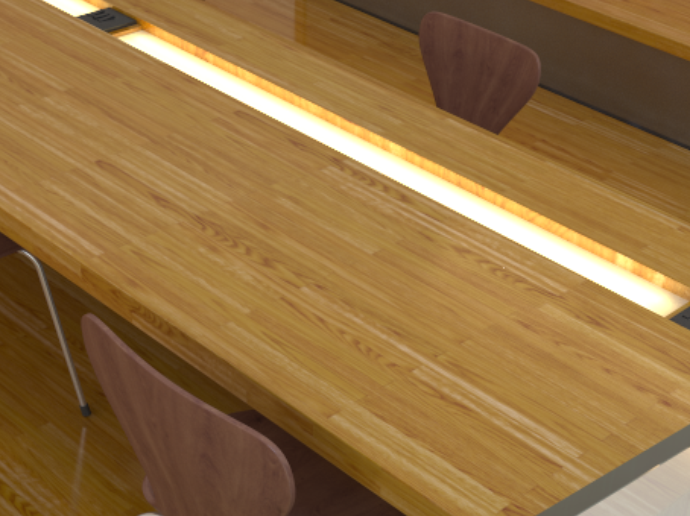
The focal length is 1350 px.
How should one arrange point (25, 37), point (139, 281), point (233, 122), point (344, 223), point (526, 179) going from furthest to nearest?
point (25, 37), point (233, 122), point (526, 179), point (344, 223), point (139, 281)

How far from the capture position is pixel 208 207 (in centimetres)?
208

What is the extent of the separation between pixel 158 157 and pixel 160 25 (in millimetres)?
560

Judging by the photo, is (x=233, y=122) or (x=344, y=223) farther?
(x=233, y=122)

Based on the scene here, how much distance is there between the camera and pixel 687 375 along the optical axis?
1745 millimetres

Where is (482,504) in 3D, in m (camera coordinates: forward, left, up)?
(1.52, -0.16, -0.28)

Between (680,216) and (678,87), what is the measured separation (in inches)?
21.6

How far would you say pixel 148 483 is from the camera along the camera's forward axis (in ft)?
6.05

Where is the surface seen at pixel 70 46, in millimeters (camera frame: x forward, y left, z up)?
(2588, 514, 396)

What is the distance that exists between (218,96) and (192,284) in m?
0.62

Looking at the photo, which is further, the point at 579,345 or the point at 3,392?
the point at 3,392

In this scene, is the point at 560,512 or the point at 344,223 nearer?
the point at 560,512

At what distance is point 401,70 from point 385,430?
10.9 feet

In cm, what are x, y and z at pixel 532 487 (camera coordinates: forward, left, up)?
(154, -22, -27)

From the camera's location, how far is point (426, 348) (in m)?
1.78

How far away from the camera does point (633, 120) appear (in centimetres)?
452

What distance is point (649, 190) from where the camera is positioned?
13.6 feet

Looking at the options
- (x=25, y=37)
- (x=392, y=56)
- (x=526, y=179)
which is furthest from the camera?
(x=392, y=56)

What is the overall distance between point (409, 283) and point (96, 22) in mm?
1101

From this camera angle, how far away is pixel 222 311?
1.84m

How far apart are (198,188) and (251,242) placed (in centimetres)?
18

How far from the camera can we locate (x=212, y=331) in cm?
180

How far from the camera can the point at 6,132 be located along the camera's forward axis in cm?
227
